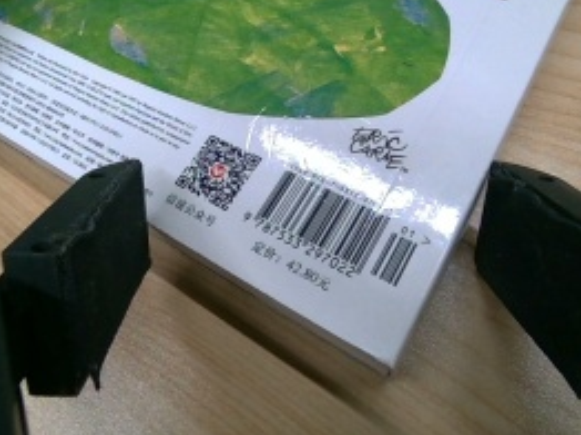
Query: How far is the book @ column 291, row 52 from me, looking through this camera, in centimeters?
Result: 10.7 cm
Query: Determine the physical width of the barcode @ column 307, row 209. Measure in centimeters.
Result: 1.0 cm
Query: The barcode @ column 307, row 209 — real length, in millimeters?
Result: 22 mm
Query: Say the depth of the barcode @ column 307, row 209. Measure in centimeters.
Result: 9.0 cm
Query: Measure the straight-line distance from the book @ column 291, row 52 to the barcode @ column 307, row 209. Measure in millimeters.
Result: 38 mm
